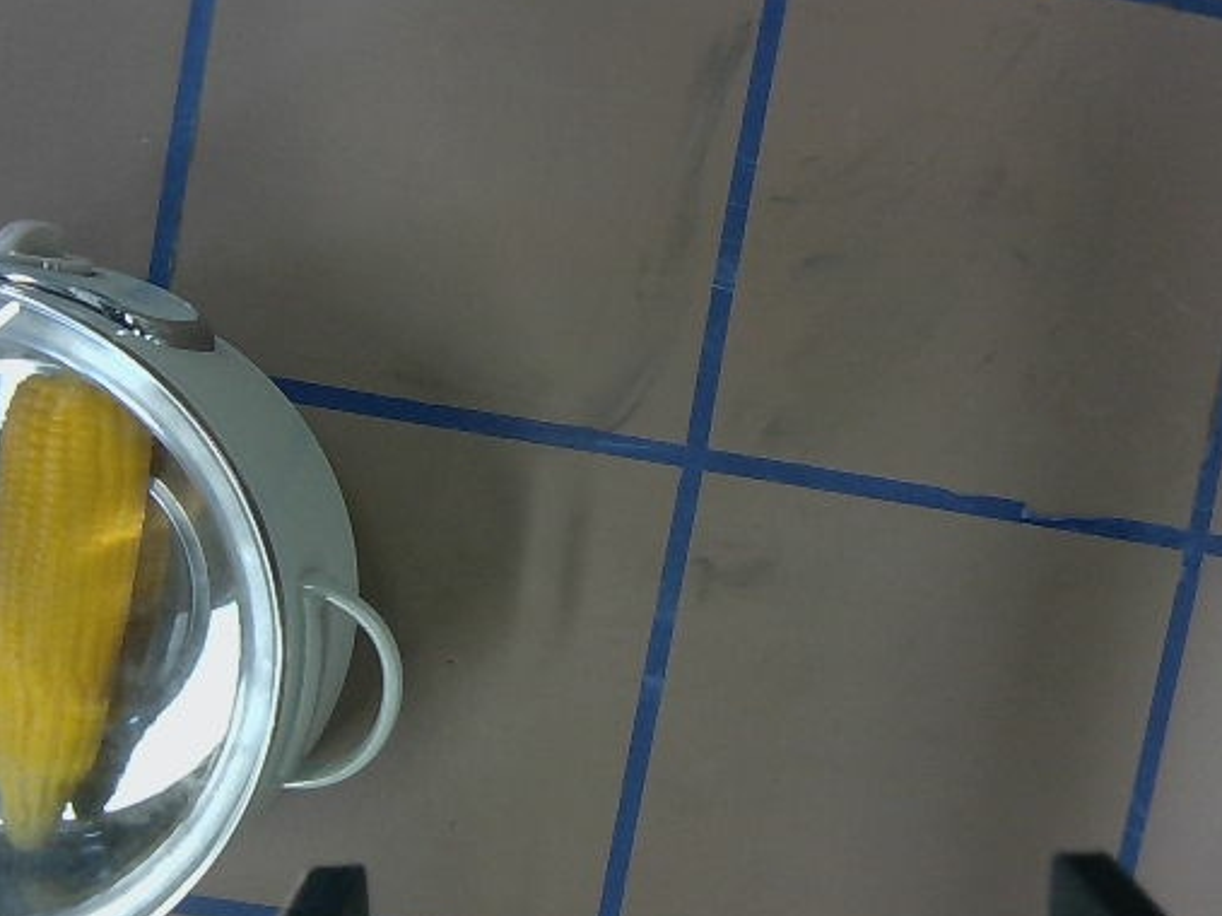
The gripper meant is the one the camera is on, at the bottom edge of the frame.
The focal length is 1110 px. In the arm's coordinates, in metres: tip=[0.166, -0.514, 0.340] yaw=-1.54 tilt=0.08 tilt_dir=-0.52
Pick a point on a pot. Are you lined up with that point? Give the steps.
Pot: at (244, 613)
Where the gripper would land: (615, 581)
Offset right in the image ≈ -0.128 m
Offset up in the image ≈ 0.008 m, ignoring height (the point only appears below the landing spot because of the viewpoint)
Image right, in the arm's axes = (cos(yaw), sin(yaw)) = (cos(-1.54), sin(-1.54)) = (0.031, -1.000)
Image up, in the arm's axes = (-sin(yaw), cos(yaw)) = (1.000, 0.031)
Move = offset right · image right + offset up · image up = -0.128 · (0.031, -1.000) + 0.008 · (1.000, 0.031) = (0.004, 0.128) m
Target = tip + move = (0.166, -0.514) + (0.004, 0.128) = (0.170, -0.386) m
Length of the move = √(0.004² + 0.128²) = 0.128 m
Lined up (within 0.02 m)? 0.128 ≥ 0.02, so no
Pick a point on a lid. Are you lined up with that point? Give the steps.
Lid: at (37, 801)
Where the gripper would land: (615, 581)
Offset right in the image ≈ -0.220 m
Offset up in the image ≈ -0.066 m
Image right, in the arm's axes = (cos(yaw), sin(yaw)) = (cos(-1.54), sin(-1.54)) = (0.031, -1.000)
Image up, in the arm's axes = (-sin(yaw), cos(yaw)) = (1.000, 0.031)
Move = offset right · image right + offset up · image up = -0.220 · (0.031, -1.000) + (-0.066) · (1.000, 0.031) = (-0.073, 0.218) m
Target = tip + move = (0.166, -0.514) + (-0.073, 0.218) = (0.093, -0.296) m
Length of the move = √((-0.073)² + 0.218²) = 0.230 m
Lined up (within 0.02 m)? 0.230 ≥ 0.02, so no
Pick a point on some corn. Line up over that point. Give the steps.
Corn: at (73, 471)
Where the gripper would land: (615, 581)
Offset right in the image ≈ -0.195 m
Offset up in the image ≈ 0.056 m
Image right, in the arm's axes = (cos(yaw), sin(yaw)) = (cos(-1.54), sin(-1.54)) = (0.031, -1.000)
Image up, in the arm's axes = (-sin(yaw), cos(yaw)) = (1.000, 0.031)
Move = offset right · image right + offset up · image up = -0.195 · (0.031, -1.000) + 0.056 · (1.000, 0.031) = (0.050, 0.197) m
Target = tip + move = (0.166, -0.514) + (0.050, 0.197) = (0.216, -0.317) m
Length of the move = √(0.050² + 0.197²) = 0.203 m
Lined up before moving (within 0.02 m)? 0.203 ≥ 0.02, so no
